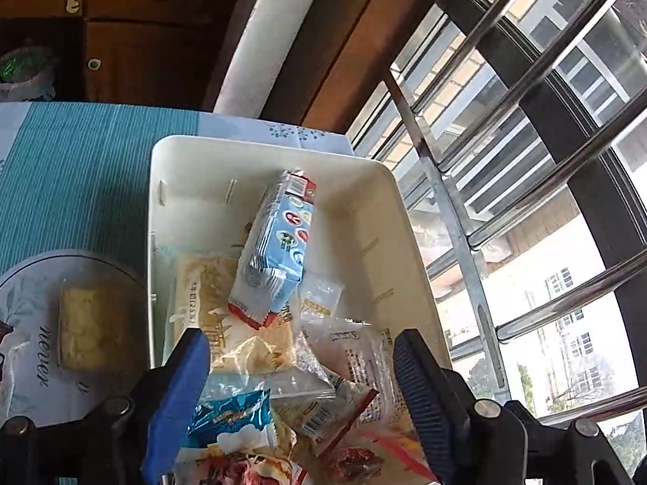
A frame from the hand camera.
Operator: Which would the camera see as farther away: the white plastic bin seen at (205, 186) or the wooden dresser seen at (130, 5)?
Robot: the wooden dresser
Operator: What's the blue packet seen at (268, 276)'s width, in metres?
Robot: 0.043 m
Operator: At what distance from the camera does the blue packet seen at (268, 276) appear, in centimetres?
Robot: 23.8 cm
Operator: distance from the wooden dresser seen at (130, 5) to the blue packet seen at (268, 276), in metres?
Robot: 0.762 m
